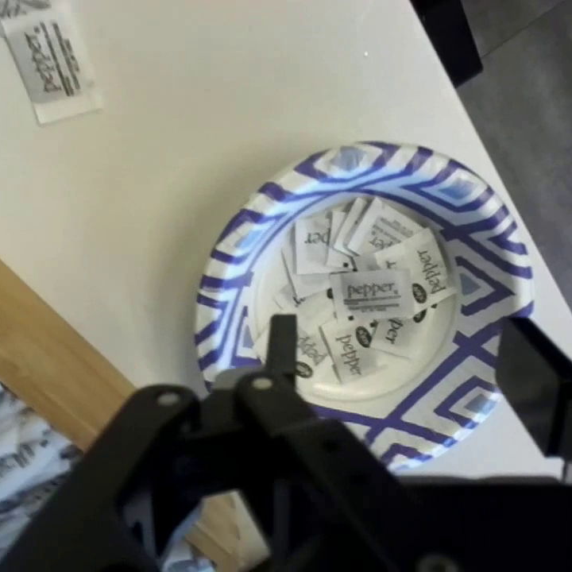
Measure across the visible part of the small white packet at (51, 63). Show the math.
Physical size ≈ 2.7 cm
Endpoints: (21, 75), (87, 51)
Size in pixels = √((87 − 21)² + (75 − 51)²) = 70 px
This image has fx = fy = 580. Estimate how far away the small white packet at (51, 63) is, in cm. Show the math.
Depth = focal length × physical size / size in pixels = 580 × 2.7 / 70 = 22.4 cm
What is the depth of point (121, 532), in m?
0.08
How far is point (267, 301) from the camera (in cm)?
26.9
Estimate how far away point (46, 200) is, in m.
0.24
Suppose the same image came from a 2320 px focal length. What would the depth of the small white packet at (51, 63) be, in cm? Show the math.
Depth = focal length × physical size / size in pixels = 2320 × 2.7 / 70 = 89.5 cm
